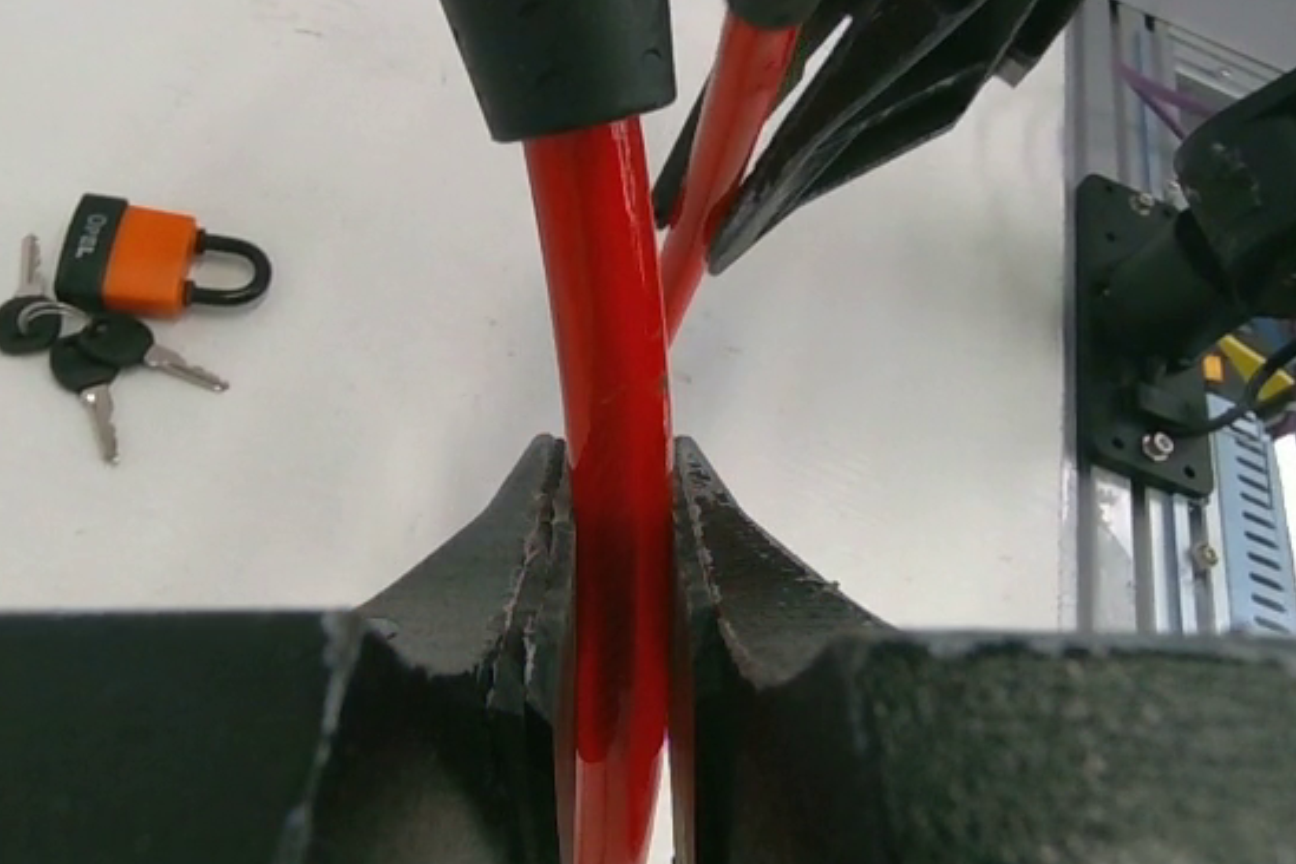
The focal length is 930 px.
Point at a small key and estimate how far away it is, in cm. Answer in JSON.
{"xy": [114, 338], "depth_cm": 34.0}
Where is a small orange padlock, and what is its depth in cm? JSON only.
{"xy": [131, 256], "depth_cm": 34.5}
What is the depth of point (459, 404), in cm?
37.2
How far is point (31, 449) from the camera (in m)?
0.320
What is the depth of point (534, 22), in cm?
8.4
